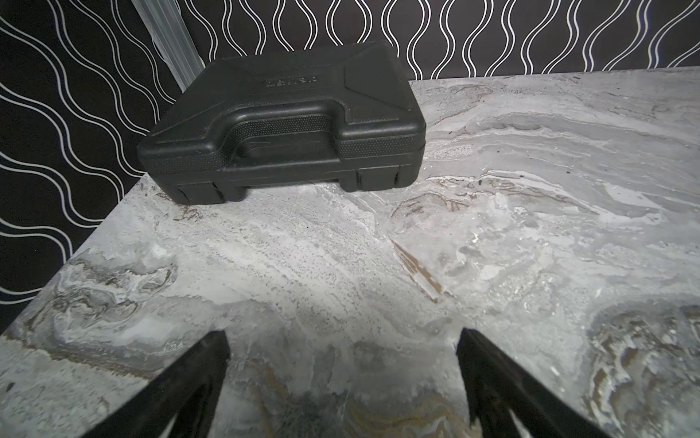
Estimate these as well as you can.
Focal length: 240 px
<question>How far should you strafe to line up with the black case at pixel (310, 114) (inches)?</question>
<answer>Just about 1.2 inches to the left.</answer>
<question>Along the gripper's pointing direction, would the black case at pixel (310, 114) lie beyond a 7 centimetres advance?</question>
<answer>Yep.</answer>
